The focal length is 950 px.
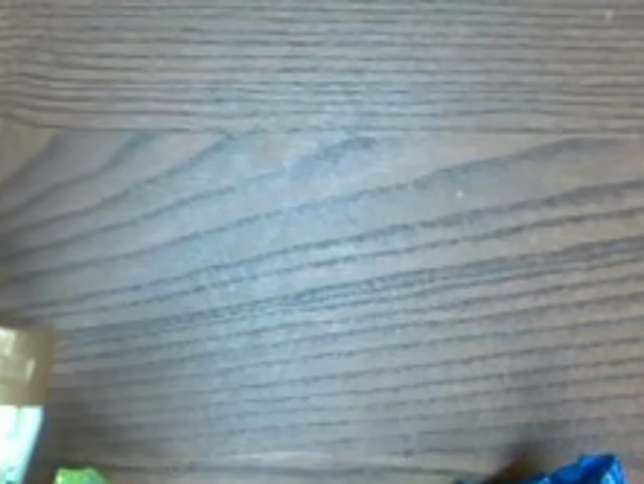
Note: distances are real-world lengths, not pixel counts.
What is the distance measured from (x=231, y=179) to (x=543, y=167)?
0.119 m

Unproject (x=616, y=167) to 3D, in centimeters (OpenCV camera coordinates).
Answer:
(10.8, -2.8, 39.4)

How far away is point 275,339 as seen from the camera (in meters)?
0.358

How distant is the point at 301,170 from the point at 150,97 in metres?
0.063

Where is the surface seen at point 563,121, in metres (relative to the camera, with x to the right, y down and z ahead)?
(0.088, -0.046, 0.390)

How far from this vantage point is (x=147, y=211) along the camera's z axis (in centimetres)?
35.0

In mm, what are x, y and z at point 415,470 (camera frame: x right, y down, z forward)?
(32, 85, 368)

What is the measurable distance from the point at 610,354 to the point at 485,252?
0.060 m

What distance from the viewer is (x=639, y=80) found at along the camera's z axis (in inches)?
15.67

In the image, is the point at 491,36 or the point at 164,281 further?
the point at 491,36

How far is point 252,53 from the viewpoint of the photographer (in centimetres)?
36.3

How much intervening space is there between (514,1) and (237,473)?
208 millimetres

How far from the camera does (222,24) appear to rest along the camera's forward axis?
0.361 m

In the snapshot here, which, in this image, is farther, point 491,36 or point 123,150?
point 491,36

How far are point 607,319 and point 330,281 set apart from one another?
10.6cm

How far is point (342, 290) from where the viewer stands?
36.6 centimetres

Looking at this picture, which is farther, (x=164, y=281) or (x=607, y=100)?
(x=607, y=100)

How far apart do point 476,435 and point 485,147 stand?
108 mm

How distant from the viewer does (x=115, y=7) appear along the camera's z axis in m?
0.351

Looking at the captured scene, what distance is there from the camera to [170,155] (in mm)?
353

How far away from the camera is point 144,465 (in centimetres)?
34.4
